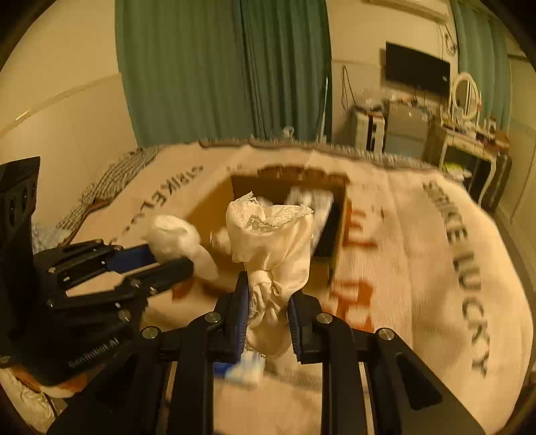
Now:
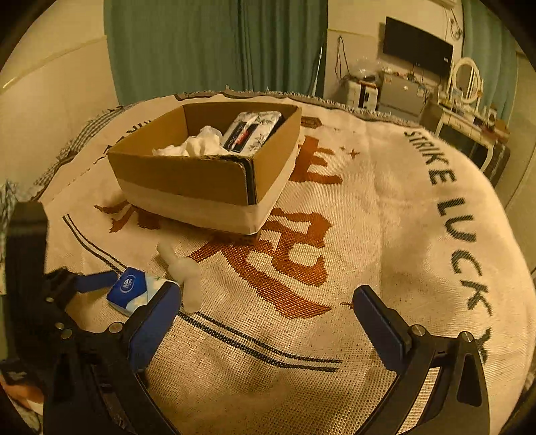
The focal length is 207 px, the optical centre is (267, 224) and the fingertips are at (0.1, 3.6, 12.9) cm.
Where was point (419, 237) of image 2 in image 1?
[438, 290]
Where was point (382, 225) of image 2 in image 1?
[411, 282]
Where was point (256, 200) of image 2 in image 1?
[330, 284]
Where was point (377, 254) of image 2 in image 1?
[408, 308]
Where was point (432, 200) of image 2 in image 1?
[449, 256]
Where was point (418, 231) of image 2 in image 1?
[438, 285]
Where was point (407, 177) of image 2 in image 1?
[429, 237]
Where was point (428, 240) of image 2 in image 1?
[445, 292]
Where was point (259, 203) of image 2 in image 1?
[330, 284]
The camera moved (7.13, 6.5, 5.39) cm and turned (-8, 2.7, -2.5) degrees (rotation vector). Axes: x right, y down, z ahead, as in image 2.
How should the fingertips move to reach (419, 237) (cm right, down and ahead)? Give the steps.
Match in image 1: (438, 290)
Lens distortion: too large to triangulate
Depth by eye ≈ 18.6 cm
Right of the camera ≈ 17.1 cm
Down from the camera ≈ 1.4 cm
From the fingertips = (right, down, depth) − fingertips = (17.1, 1.4, 18.6) − (0.1, 3.6, 12.9) = (17.0, -2.2, 5.7) cm
Between the fingers? no
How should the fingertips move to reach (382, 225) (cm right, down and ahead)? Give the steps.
Match in image 1: (411, 282)
Lens distortion: too large to triangulate
Depth by eye ≈ 23.2 cm
Right of the camera ≈ 14.5 cm
Down from the camera ≈ 0.1 cm
From the fingertips = (right, down, depth) − fingertips = (14.5, 0.1, 23.2) − (0.1, 3.6, 12.9) = (14.4, -3.5, 10.3) cm
Between the fingers? no
